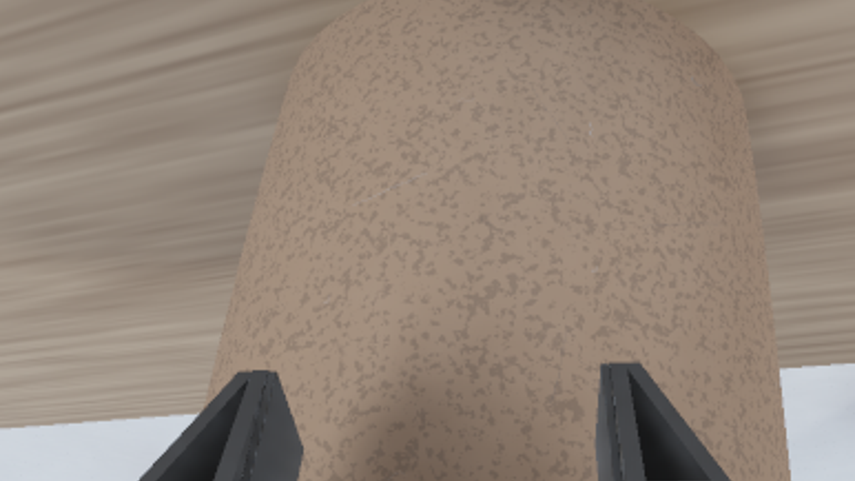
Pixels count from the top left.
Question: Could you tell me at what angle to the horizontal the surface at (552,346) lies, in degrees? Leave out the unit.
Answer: 90

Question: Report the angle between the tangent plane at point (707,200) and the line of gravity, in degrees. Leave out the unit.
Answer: 1

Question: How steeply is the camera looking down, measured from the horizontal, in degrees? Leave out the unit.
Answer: 30

